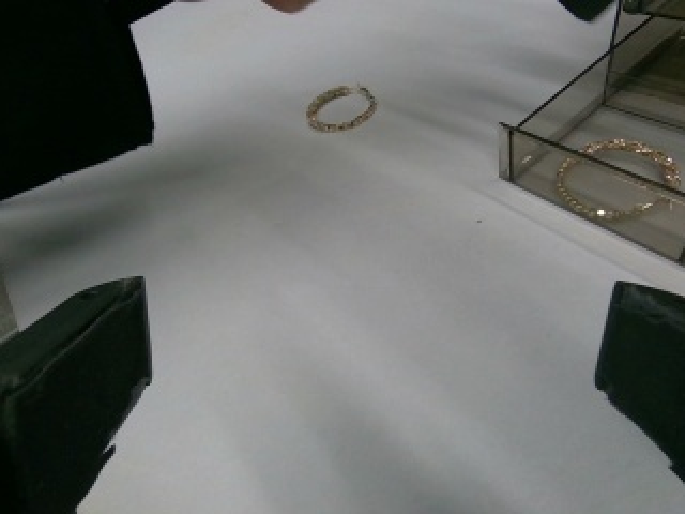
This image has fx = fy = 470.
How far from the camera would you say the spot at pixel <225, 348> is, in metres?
It's roughly 0.191 m from the lens.
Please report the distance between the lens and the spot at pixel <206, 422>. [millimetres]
About 171 mm from the camera.
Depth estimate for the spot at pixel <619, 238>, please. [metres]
I'd say 0.179 m.
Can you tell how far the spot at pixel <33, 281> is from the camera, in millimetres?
252 mm.
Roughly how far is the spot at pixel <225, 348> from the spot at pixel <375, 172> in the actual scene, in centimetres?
Just about 11.4 cm.
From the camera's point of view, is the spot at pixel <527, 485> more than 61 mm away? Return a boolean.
true
